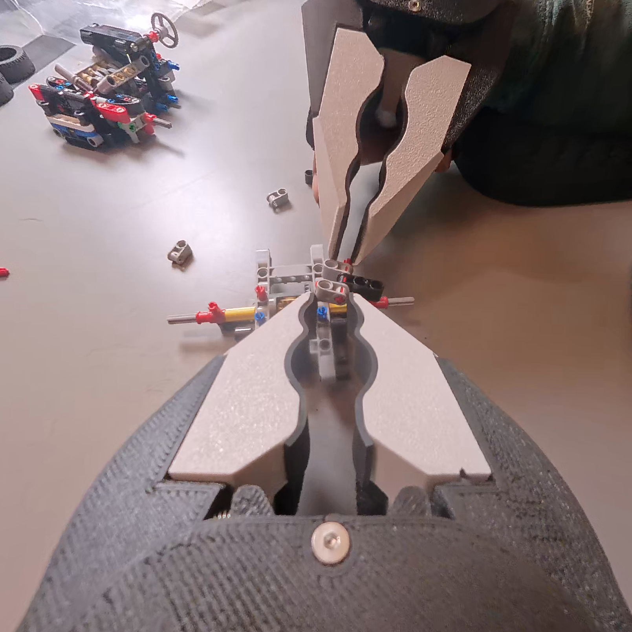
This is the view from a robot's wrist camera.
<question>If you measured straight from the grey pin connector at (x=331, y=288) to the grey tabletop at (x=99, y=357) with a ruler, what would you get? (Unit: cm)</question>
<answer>The distance is about 13.4 cm.</answer>
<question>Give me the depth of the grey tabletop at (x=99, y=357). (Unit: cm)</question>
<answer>I'd estimate 17.9 cm.</answer>
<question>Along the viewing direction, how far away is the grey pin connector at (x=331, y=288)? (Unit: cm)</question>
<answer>Maybe 14.5 cm.</answer>
